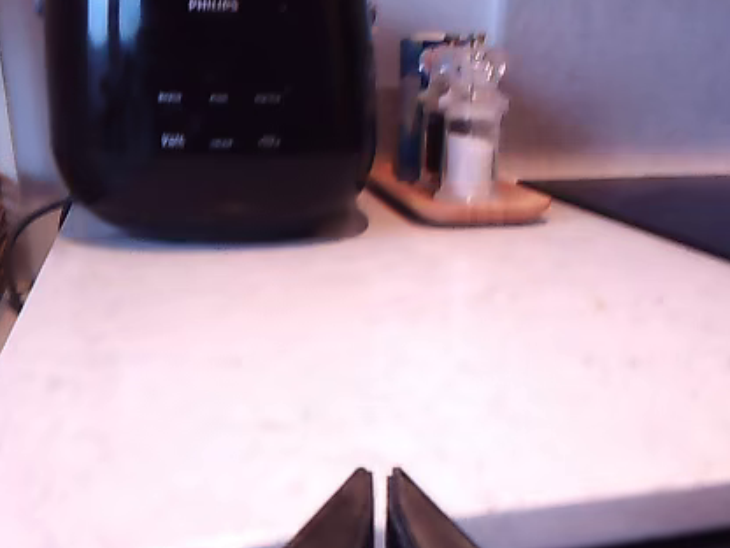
In this image, which is closer: the grinder at (469, 118) or the black cooker at (209, 67)?
The black cooker.
Of the counter at (372, 376) and the spot at (615, 320), is the latter farther from the camera? Reply YES or NO.
YES.
Guess how far the spot at (135, 359) is from the lens.
36 cm.
Please estimate how far the grinder at (469, 118) lies from the black cooker at (209, 67).
23 cm.
How far would I have to move to get from the spot at (615, 320) to the counter at (372, 376) in a straight line?
15 cm.
